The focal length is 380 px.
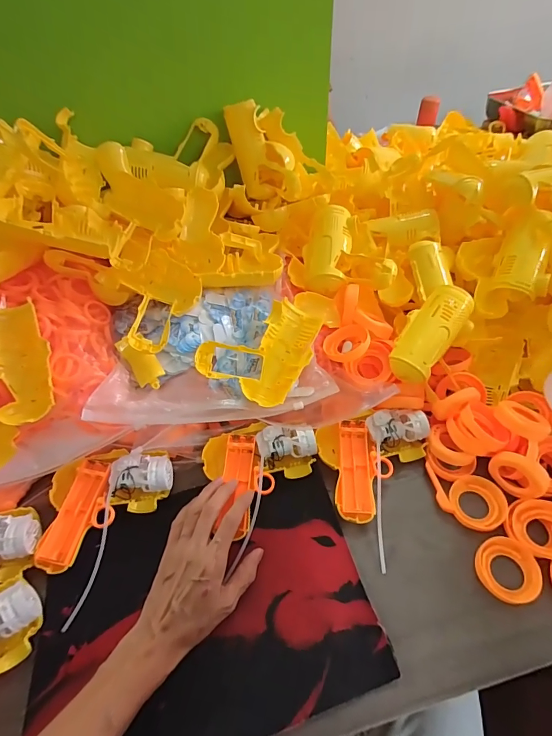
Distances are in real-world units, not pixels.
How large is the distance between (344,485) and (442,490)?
11.2 cm

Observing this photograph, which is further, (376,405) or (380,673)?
(376,405)

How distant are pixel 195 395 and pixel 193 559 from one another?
173 millimetres

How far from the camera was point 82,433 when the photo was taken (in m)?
0.459

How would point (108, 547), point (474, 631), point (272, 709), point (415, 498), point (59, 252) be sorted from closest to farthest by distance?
point (272, 709) → point (474, 631) → point (108, 547) → point (415, 498) → point (59, 252)

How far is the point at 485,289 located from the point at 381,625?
43.2 cm

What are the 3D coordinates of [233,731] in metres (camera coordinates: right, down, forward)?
(-0.036, 0.307, 0.323)

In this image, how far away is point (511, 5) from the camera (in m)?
1.529

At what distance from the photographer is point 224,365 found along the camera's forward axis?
479 millimetres

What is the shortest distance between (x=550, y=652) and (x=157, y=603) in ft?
1.175

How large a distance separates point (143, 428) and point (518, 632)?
431mm

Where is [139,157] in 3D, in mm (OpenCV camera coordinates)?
(-194, -299, 542)

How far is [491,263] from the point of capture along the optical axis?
53.9cm

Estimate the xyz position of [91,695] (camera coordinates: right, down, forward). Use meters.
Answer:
(-0.145, 0.257, 0.299)

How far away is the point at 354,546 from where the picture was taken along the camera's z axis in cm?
41.1

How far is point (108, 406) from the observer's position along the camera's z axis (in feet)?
1.379

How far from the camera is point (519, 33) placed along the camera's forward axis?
5.136 feet

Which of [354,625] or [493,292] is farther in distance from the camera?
[493,292]

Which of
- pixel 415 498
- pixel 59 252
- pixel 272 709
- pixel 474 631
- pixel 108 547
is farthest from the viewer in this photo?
pixel 59 252

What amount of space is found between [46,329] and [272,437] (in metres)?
0.289

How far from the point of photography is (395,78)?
5.515ft

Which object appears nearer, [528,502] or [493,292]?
[528,502]

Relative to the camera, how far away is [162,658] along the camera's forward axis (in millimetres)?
327
